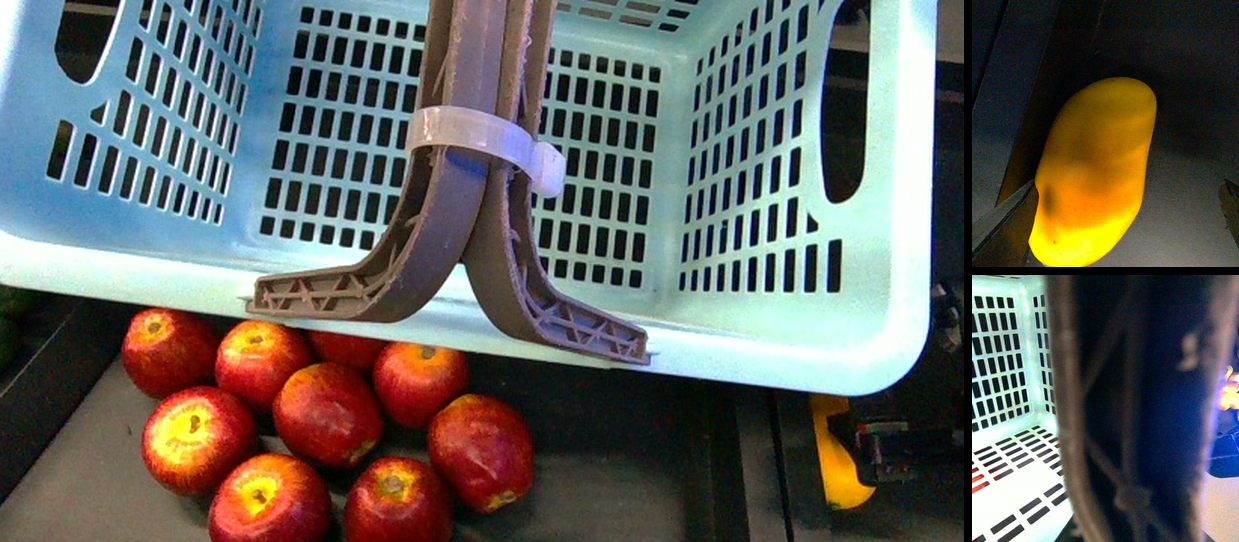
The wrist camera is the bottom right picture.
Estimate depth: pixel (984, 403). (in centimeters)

approx. 28.3cm

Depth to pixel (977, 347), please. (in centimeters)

approx. 25.7cm

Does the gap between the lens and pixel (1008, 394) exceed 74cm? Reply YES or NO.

NO

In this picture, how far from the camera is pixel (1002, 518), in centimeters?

approx. 20.2cm

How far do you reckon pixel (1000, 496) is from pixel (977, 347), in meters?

approx. 0.173m

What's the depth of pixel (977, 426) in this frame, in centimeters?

approx. 28.2cm

